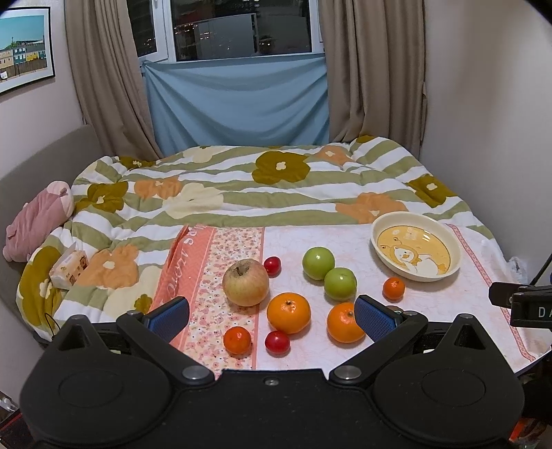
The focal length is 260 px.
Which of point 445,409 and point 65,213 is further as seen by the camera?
point 65,213

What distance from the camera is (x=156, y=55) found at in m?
1.202

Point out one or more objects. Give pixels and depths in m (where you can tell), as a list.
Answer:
- desk (431, 304): 0.367 m
- bowl (380, 249)

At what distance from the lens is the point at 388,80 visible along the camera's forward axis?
114.9 cm

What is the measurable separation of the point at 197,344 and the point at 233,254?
0.200m

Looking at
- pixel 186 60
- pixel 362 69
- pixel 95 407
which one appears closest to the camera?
pixel 95 407

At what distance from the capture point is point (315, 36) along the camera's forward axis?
1.200m

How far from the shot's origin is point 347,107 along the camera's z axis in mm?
1276

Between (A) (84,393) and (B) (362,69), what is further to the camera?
(B) (362,69)

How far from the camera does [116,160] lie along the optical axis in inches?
48.93

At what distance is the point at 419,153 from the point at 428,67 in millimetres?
605

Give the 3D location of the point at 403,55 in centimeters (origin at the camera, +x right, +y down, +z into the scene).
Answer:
(78.1, -109.5, 107.9)

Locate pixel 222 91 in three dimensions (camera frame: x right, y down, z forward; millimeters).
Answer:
(-314, -934, 1405)

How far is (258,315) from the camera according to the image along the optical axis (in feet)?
1.269

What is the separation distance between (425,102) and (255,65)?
42.23 inches

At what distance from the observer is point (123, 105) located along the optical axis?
47.77 inches

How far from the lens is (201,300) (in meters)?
0.415

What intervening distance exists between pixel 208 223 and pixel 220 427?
92.0 centimetres
